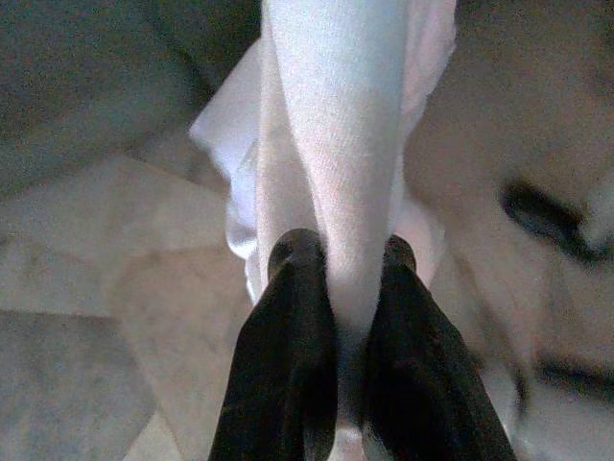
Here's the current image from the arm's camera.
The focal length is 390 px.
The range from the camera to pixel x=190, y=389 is twenty-six inches.
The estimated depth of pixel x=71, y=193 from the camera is thirty-two inches.
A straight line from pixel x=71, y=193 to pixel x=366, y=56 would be thirty-five inches long.
